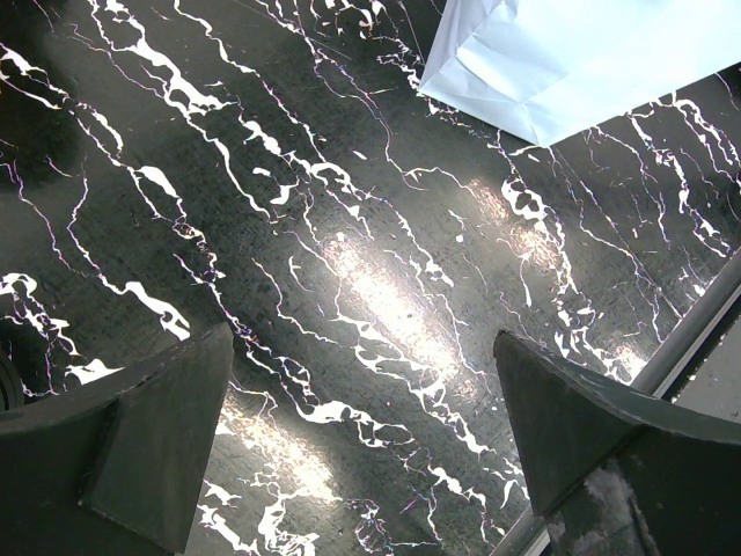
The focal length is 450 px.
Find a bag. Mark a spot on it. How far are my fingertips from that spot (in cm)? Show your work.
Where the fingertips would meet: at (366, 341), depth ≈ 14.9 cm
Bag: at (541, 68), depth ≈ 26.0 cm
Ahead = object depth − fingertip depth = 26.0 − 14.9 = 11.1 cm
Right of the fingertips ≈ 10.0 cm
Down from the fingertips ≈ -14.3 cm
Straight-line distance = √(ahead² + right² + down²) = √(11.1² + 10.0² + (-14.3)²) = 20.7 cm
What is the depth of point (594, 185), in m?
0.37
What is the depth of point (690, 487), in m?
0.06
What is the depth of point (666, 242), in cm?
39.1
